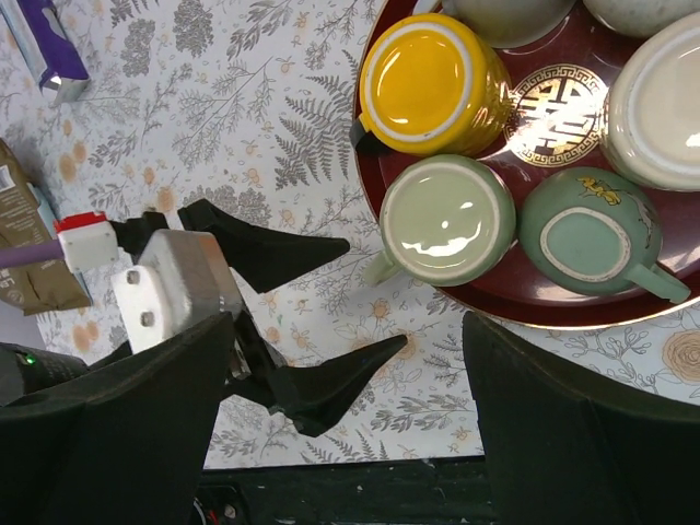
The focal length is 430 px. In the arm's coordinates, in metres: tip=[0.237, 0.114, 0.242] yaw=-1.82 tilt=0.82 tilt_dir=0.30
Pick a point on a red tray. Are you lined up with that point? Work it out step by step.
Red tray: at (582, 54)
Spot straight below the gripper: (454, 261)
Gap right in the image ≈ 0.056 m
Gap up in the image ≈ 0.133 m
Image right, in the arm's axes = (cos(yaw), sin(yaw)) = (cos(-1.82), sin(-1.82)) = (-0.247, -0.969)
Image up, in the arm's axes = (-sin(yaw), cos(yaw)) = (0.969, -0.247)
Move = gap right * image right + gap up * image up = 0.056 * (-0.247, -0.969) + 0.133 * (0.969, -0.247) = (0.115, -0.087) m
Target = tip + move = (0.237, 0.114) + (0.115, -0.087) = (0.352, 0.027) m
Distance to move = sqrt(0.115^2 + (-0.087)^2) = 0.144 m
Lined up (within 0.02 m)? 0.144 >= 0.02, so no
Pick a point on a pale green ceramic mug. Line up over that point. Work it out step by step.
Pale green ceramic mug: at (448, 210)
Spot straight below the gripper: (454, 261)
Gap right in the image ≈ -0.006 m
Gap up in the image ≈ 0.031 m
Image right, in the arm's axes = (cos(yaw), sin(yaw)) = (cos(-1.82), sin(-1.82)) = (-0.247, -0.969)
Image up, in the arm's axes = (-sin(yaw), cos(yaw)) = (0.969, -0.247)
Move = gap right * image right + gap up * image up = -0.006 * (-0.247, -0.969) + 0.031 * (0.969, -0.247) = (0.032, -0.002) m
Target = tip + move = (0.237, 0.114) + (0.032, -0.002) = (0.269, 0.112) m
Distance to move = sqrt(0.032^2 + (-0.002)^2) = 0.032 m
Lined up before the move (within 0.02 m)? 0.032 >= 0.02, so no
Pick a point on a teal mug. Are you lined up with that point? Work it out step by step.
Teal mug: at (588, 234)
Spot straight below the gripper: (454, 261)
Gap right in the image ≈ 0.071 m
Gap up in the image ≈ 0.017 m
Image right, in the arm's axes = (cos(yaw), sin(yaw)) = (cos(-1.82), sin(-1.82)) = (-0.247, -0.969)
Image up, in the arm's axes = (-sin(yaw), cos(yaw)) = (0.969, -0.247)
Move = gap right * image right + gap up * image up = 0.071 * (-0.247, -0.969) + 0.017 * (0.969, -0.247) = (-0.001, -0.073) m
Target = tip + move = (0.237, 0.114) + (-0.001, -0.073) = (0.236, 0.041) m
Distance to move = sqrt((-0.001)^2 + (-0.073)^2) = 0.073 m
Lined up (within 0.02 m)? 0.073 >= 0.02, so no
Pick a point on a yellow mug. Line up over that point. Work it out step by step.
Yellow mug: at (433, 82)
Spot straight below the gripper: (454, 261)
Gap right in the image ≈ -0.020 m
Gap up in the image ≈ 0.106 m
Image right, in the arm's axes = (cos(yaw), sin(yaw)) = (cos(-1.82), sin(-1.82)) = (-0.247, -0.969)
Image up, in the arm's axes = (-sin(yaw), cos(yaw)) = (0.969, -0.247)
Move = gap right * image right + gap up * image up = -0.020 * (-0.247, -0.969) + 0.106 * (0.969, -0.247) = (0.108, -0.007) m
Target = tip + move = (0.237, 0.114) + (0.108, -0.007) = (0.345, 0.107) m
Distance to move = sqrt(0.108^2 + (-0.007)^2) = 0.108 m
Lined up before the move (within 0.02 m)? 0.108 >= 0.02, so no
